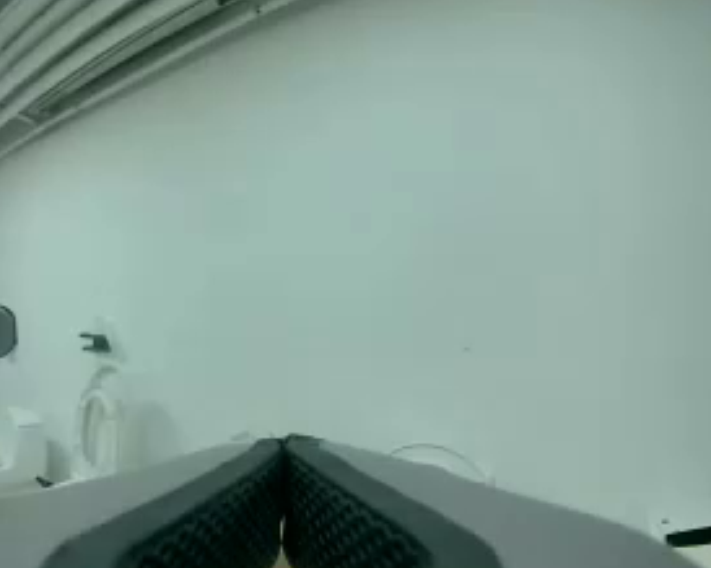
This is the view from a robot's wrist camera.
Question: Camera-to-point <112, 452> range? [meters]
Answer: Roughly 1.39 m from the viewpoint.

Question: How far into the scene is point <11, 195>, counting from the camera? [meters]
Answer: It's 2.26 m away.

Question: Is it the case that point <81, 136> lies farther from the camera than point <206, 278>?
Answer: yes

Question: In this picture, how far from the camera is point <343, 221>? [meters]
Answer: Roughly 1.43 m from the viewpoint.

